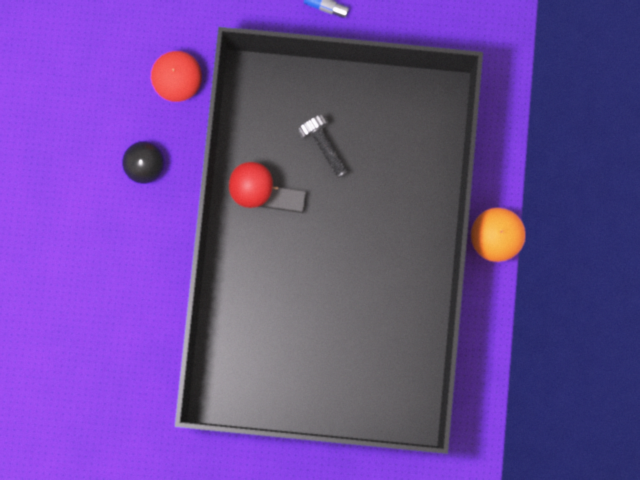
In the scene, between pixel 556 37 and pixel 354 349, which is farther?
pixel 556 37

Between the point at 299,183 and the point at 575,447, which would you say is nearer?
the point at 299,183

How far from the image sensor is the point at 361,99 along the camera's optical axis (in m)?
2.259

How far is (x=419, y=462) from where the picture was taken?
2201 mm

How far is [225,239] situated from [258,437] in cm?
31.1

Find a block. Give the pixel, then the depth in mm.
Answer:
(286, 200), 2220 mm

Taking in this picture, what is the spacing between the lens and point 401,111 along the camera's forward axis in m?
2.257

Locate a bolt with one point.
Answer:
(323,142)

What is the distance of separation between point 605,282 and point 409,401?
1034mm

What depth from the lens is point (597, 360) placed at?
10.139ft

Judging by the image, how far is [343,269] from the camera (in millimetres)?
2230

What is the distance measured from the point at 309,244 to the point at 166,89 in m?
0.326

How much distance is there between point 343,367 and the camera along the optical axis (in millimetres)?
2213

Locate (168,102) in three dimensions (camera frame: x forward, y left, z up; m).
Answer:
(2.261, 0.239, 0.217)

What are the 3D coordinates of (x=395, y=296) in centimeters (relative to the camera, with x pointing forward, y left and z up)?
(222.5, -11.7, -8.8)

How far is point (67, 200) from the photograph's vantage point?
2.245 metres

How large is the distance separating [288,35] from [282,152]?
197mm

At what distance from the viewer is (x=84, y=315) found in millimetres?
2225
